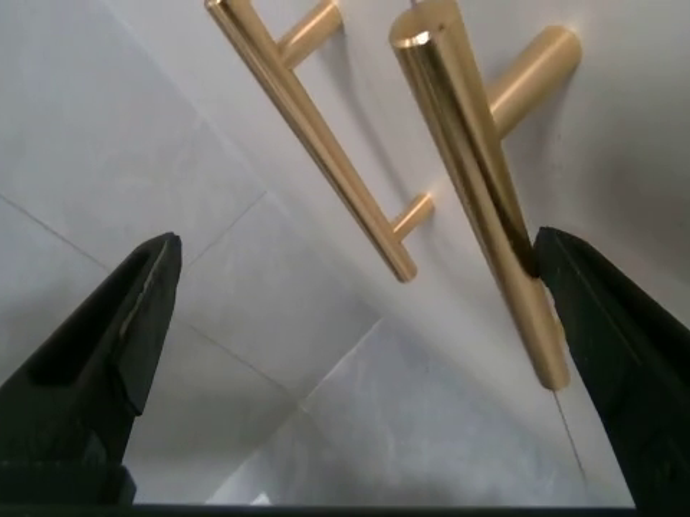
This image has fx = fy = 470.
1. Could you estimate how far the point at (259, 240) is from the camera? Roughly is fine. Write numbers in words.
Six hundred fifty-six millimetres
2. Which is at less depth: the point at (181, 468) or the point at (492, 473)?
The point at (492, 473)
3. What distance separates the point at (319, 427) from the camera? Roughly is fine. Write numbers in words.
Eight hundred forty-seven millimetres
4. What distance separates the point at (444, 417) from the point at (492, 473)? Roughly is fine. Write numbers in words.
One hundred five millimetres
